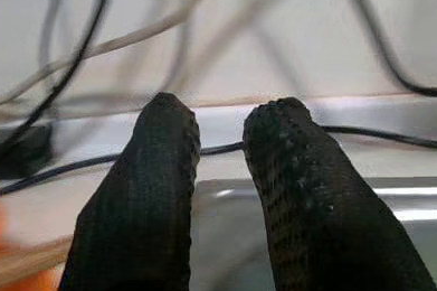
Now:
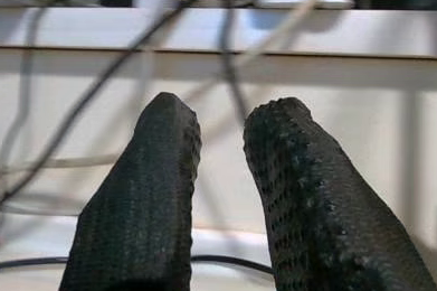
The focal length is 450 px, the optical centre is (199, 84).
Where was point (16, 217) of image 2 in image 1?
[69, 122]
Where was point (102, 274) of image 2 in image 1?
on the gripper
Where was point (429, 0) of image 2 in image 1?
out of view
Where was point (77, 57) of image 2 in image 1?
out of view
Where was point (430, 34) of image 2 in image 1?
out of view
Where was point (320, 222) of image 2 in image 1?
on the gripper
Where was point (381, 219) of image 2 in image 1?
on the gripper
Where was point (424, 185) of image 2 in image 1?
out of view
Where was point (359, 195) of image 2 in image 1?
on the gripper
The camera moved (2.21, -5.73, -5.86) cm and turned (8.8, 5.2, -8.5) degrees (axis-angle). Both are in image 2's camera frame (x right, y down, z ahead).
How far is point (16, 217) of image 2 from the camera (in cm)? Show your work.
Match in image 1: (69, 122)
Lens distortion: small
With the camera's turn undone = (69, 122) rotated by (-8.8, -5.2, 8.5) degrees = (10, 171)
Parallax in y = 171 - 217 = -46 px
Pixels from centre = 171 - 84 = 87 px
Depth = (focal length × move down - pixels from centre × move ahead) / parallax = (450 × (-5.73) - 87 × (-5.86)) / (-46) = (-2578.5 - (-509.82)) / (-46) = -2068.68 / (-46) = 45.0 cm
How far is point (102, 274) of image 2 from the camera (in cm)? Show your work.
Match in image 1: it moves with the camera, so can't triangulate
Estimated depth ≈ 5.8 cm
